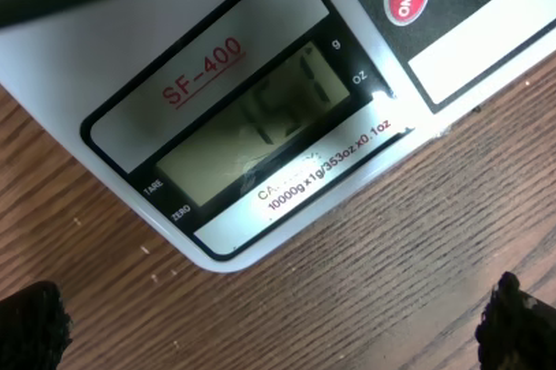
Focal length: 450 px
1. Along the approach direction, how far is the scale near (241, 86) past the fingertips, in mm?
35
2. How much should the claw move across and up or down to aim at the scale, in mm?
10 to the left, then 38 up
